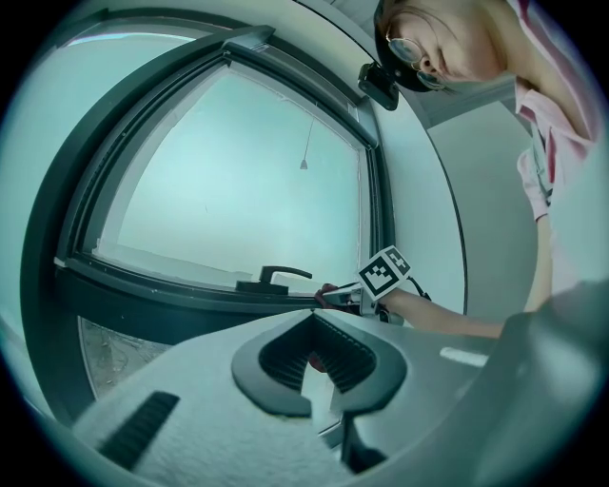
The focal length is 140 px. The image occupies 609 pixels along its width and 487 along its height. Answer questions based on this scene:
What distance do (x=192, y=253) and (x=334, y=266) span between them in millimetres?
407

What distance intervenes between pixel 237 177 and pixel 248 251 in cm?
19.1

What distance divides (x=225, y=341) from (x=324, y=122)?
31.01 inches

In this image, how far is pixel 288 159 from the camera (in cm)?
42.8

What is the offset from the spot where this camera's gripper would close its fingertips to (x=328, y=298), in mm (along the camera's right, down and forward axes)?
(41, 79, 206)

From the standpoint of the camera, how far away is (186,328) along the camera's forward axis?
17.5 cm

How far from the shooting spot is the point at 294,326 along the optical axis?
8.2 centimetres

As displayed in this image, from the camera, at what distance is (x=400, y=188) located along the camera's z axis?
1.892 feet

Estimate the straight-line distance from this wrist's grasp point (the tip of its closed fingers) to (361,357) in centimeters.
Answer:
5.4

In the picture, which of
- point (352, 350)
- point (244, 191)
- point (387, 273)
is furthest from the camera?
point (244, 191)

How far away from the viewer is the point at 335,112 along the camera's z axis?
1.644 ft

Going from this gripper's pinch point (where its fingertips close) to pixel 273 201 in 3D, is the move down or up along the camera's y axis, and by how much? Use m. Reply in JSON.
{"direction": "up", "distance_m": 0.161}

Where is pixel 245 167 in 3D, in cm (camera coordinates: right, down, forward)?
(-16.5, -19.3, 34.2)

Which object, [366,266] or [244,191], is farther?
[244,191]

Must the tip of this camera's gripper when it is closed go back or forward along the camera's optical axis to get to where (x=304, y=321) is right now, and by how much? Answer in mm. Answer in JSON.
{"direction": "back", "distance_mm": 19}

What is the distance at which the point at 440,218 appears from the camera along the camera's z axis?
0.437 meters

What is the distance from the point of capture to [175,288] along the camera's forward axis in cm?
18.1

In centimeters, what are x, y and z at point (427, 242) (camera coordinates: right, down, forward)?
(46.0, 0.6, 45.8)

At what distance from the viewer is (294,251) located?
39.8cm

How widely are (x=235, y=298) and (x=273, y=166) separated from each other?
1.180 feet

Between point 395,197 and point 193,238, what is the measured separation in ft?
2.446

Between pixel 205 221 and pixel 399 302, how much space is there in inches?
16.62

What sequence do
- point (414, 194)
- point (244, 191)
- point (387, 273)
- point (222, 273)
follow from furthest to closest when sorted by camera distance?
point (414, 194) > point (244, 191) > point (222, 273) > point (387, 273)

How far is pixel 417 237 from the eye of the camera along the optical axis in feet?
1.609

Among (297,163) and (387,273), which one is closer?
(387,273)

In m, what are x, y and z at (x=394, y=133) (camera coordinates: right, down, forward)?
(0.498, -0.613, 0.637)
